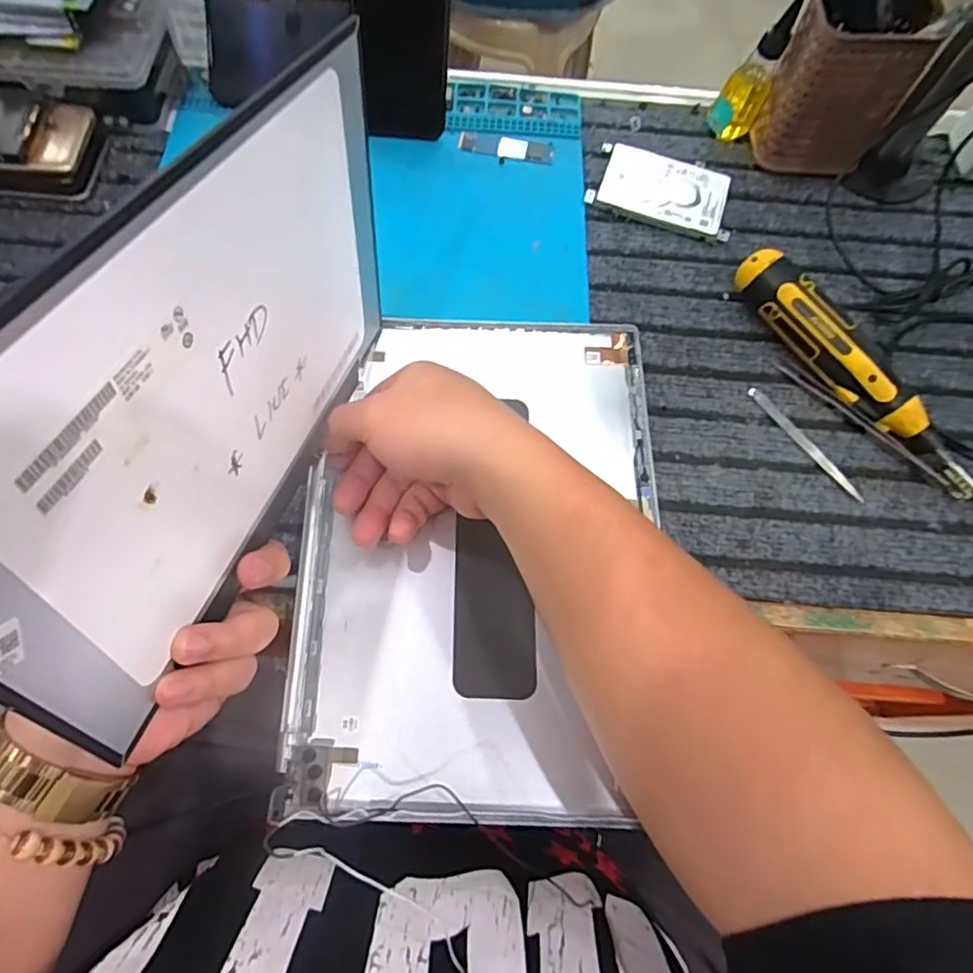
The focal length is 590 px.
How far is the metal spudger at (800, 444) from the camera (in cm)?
39.7
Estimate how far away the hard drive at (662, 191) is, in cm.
46.9
